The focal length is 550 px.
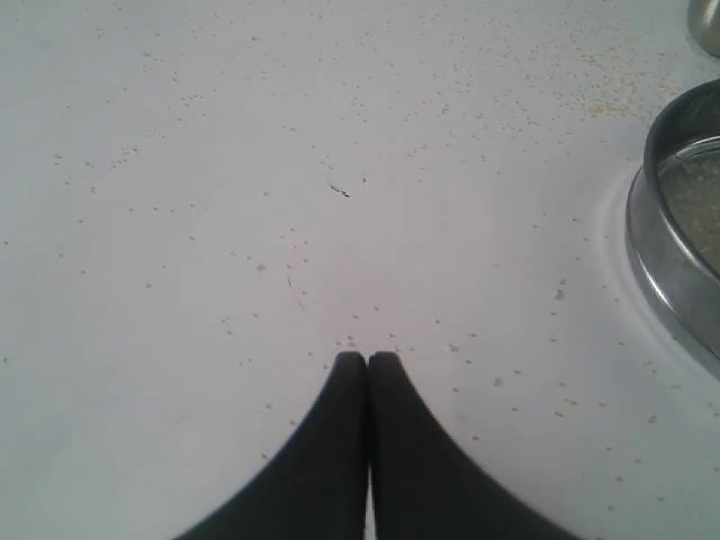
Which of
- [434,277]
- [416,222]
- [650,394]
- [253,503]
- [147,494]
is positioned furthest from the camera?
[416,222]

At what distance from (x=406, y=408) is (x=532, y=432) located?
161 mm

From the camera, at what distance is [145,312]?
0.266 meters

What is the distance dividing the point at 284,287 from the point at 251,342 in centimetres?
3.3

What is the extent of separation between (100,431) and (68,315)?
0.210ft

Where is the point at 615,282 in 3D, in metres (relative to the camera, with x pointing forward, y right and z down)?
(0.278, 0.128, 0.019)

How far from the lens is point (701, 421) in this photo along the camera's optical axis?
23.2 cm

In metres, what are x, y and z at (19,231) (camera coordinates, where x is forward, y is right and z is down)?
(0.299, -0.181, -0.008)

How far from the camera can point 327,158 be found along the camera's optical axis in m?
0.338

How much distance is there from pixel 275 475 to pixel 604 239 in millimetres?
266

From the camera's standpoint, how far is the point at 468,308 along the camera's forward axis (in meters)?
0.268

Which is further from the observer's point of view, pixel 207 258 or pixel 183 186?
pixel 183 186

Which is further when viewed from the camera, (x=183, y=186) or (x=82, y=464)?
(x=183, y=186)

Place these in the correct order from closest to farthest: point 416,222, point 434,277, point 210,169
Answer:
1. point 434,277
2. point 416,222
3. point 210,169

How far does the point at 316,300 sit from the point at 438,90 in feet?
0.625

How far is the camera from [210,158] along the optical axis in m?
0.338

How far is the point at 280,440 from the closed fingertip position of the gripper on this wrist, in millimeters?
122

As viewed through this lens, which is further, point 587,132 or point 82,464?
point 587,132

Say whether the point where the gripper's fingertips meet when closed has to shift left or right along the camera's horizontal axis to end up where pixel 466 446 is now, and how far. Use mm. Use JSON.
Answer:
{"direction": "right", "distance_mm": 42}

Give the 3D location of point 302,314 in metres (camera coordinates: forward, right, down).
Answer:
(0.265, -0.027, 0.033)

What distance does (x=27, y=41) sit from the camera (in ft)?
1.404

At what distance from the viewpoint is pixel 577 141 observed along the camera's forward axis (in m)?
0.348

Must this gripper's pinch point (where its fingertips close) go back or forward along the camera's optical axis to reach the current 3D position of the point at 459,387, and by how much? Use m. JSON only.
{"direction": "forward", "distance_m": 0.122}

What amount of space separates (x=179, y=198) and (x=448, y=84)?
0.199m

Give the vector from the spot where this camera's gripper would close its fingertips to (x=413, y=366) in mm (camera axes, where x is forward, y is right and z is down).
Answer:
(128, 23, 22)

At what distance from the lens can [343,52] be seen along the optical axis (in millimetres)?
415

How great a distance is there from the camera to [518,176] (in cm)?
32.8
